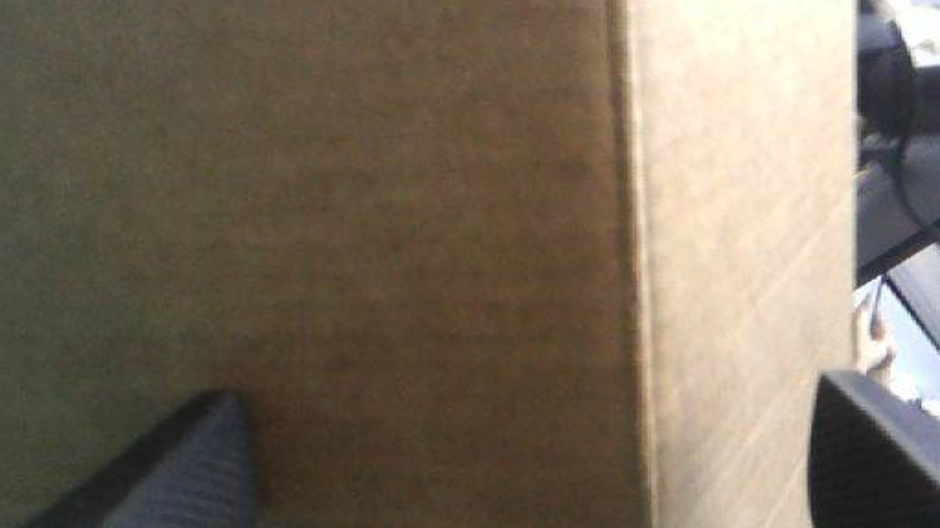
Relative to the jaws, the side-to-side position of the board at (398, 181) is 15 mm left.
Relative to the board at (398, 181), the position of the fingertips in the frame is lower.
